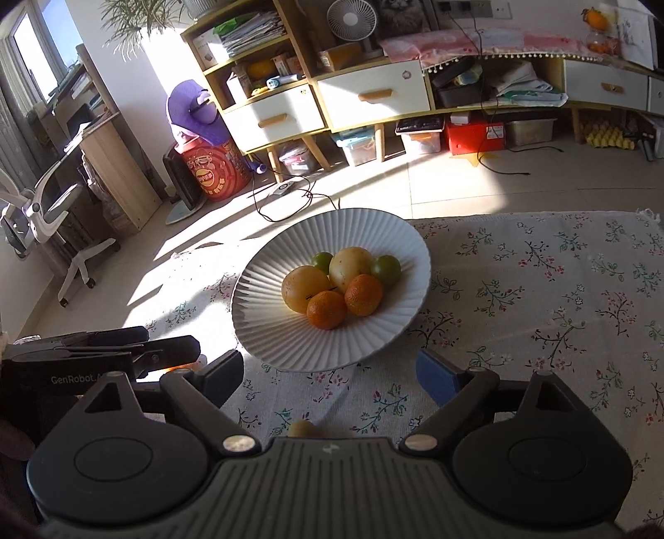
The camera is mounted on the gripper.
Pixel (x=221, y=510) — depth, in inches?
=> 1.5
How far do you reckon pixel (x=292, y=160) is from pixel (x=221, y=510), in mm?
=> 1261
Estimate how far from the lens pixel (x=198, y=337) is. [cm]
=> 34.3
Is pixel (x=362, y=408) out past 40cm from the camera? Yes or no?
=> no
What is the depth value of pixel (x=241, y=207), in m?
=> 1.224
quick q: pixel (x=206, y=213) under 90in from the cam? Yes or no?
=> yes
